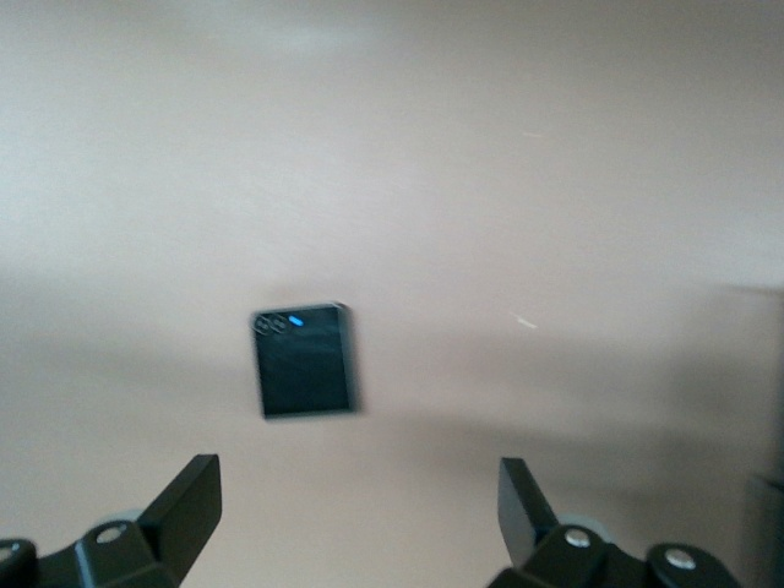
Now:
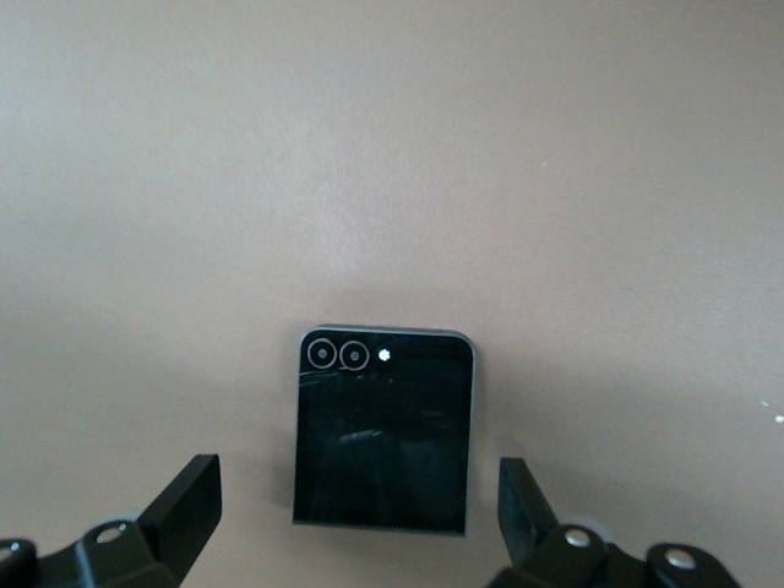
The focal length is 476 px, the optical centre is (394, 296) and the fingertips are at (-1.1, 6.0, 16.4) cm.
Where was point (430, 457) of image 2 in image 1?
[329, 375]
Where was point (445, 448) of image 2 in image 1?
[334, 366]
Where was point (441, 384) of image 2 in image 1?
[328, 333]
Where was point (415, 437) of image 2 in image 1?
[320, 365]
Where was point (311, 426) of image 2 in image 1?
[263, 367]
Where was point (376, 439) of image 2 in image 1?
[299, 368]
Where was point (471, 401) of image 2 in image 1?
[341, 336]
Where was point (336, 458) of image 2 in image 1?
[279, 383]
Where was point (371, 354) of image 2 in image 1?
[288, 322]
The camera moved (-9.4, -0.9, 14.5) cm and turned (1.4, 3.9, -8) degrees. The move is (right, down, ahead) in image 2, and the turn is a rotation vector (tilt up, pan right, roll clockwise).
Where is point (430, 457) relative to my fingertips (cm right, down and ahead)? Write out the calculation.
Match in image 1: (329, 375)
Lens distortion: small
Without the rotation = (329, 375) rotated by (-1.4, -3.9, 8) degrees = (284, 376)
Parallax in x = 284 − 430 = -146 px
Pixels from centre = 284 − 394 = -110 px
Depth = (focal length × move right − pixels from centre × move ahead) / parallax = (476 × (-9.4) − (-110) × 14.5) / (-146) = (-4474.4 − (-1595)) / (-146) = -2879.4 / (-146) = 19.7 cm
Right of the camera = (x − centre x) × depth / focal length = (430 − 394) × 19.7 / 476 = 1.5 cm
Down from the camera = (y − centre y) × depth / focal length = (457 − 296) × 19.7 / 476 = 6.7 cm
From the fingertips = (right, down, depth) − fingertips = (1.5, 6.7, 19.7) − (-1.1, 6.0, 16.4) = (2.6, 0.7, 3.3) cm
Between the fingers? no
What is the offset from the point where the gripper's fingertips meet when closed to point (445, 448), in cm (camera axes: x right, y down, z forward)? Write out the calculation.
Match in image 1: (334, 366)
Lens distortion: small
Without the rotation = (334, 366) rotated by (-1.4, -3.9, 8) degrees = (290, 367)
Parallax in x = 290 − 445 = -155 px
Pixels from centre = 290 − 394 = -104 px
Depth = (focal length × move right − pixels from centre × move ahead) / parallax = (476 × (-9.4) − (-104) × 14.5) / (-155) = (-4474.4 − (-1508)) / (-155) = -2966.4 / (-155) = 19.1 cm
Right of the camera = (x − centre x) × depth / focal length = (445 − 394) × 19.1 / 476 = 2.0 cm
Down from the camera = (y − centre y) × depth / focal length = (448 − 296) × 19.1 / 476 = 6.1 cm
From the fingertips = (right, down, depth) − fingertips = (2.0, 6.1, 19.1) − (-1.1, 6.0, 16.4) = (3.1, 0.1, 2.7) cm
Between the fingers? no
